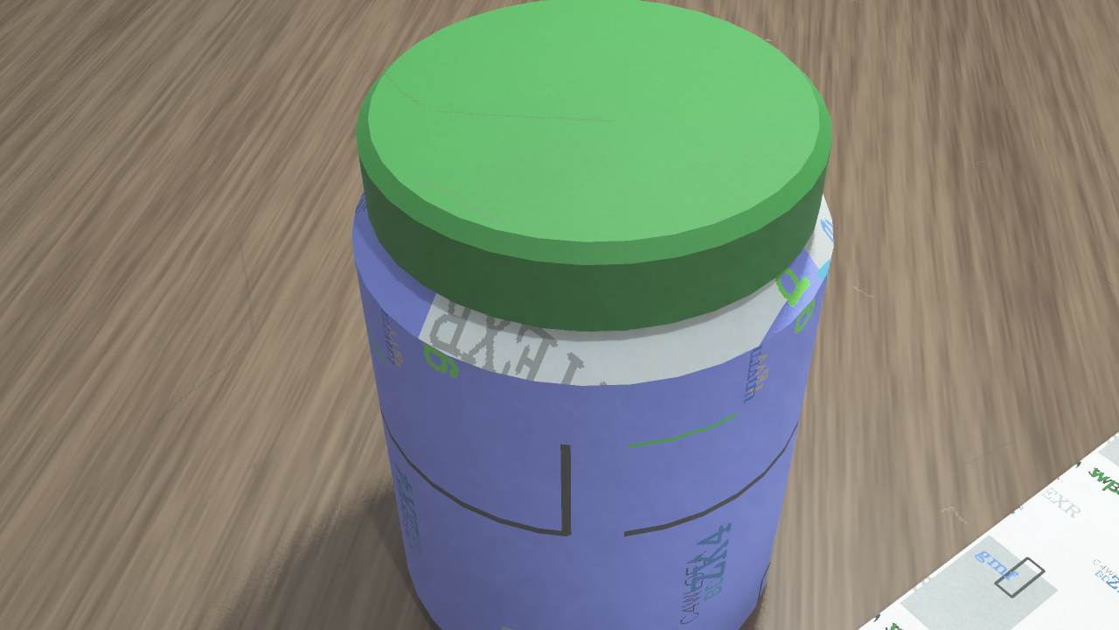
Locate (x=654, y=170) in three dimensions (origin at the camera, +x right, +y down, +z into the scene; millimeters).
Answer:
(12, -19, 147)

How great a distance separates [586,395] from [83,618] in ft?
0.421

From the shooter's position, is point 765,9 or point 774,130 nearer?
point 774,130

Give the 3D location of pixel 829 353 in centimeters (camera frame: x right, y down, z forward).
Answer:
(6.5, 0.9, 27.0)

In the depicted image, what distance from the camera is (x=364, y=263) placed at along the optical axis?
6.44 inches

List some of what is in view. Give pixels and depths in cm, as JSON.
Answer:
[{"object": "jar", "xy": [592, 310], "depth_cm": 14.1}]

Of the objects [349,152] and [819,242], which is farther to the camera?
[349,152]

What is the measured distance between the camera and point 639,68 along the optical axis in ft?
0.547

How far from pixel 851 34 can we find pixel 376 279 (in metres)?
0.272

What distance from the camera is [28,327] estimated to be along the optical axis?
0.279 meters

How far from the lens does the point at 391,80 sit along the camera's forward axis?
16.5cm

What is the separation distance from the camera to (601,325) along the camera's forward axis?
0.143 meters

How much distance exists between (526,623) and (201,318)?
0.445 ft

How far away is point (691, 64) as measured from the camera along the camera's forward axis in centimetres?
16.7

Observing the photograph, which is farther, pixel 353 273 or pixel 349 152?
pixel 349 152

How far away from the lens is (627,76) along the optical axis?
0.541 ft

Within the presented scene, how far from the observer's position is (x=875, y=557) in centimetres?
22.6

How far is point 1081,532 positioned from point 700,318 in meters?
0.115
